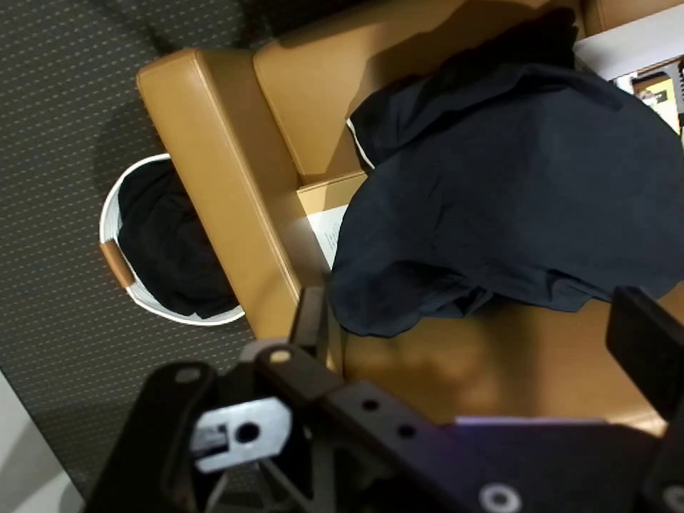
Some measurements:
How far from the camera would you say point x=295, y=294 is, in centimeters? Round it. Answer in JSON. -> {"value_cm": 83}
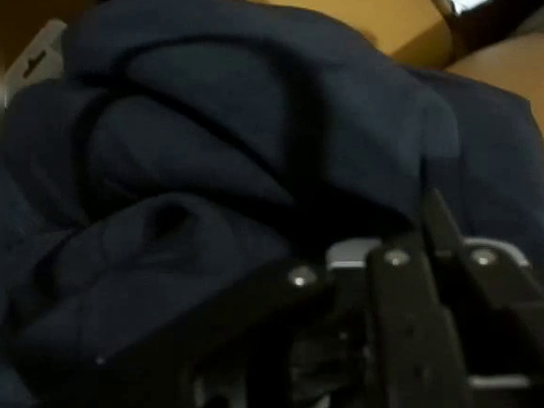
How far from the camera would you say point x=97, y=399 is, in centimeters? Round it. Answer in JSON. -> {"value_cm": 9}
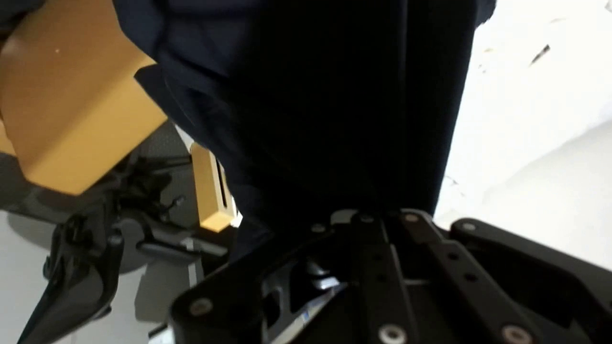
How far from the camera would you say point x=127, y=233 is, in centimeters? Round it. Answer in JSON. -> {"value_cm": 146}
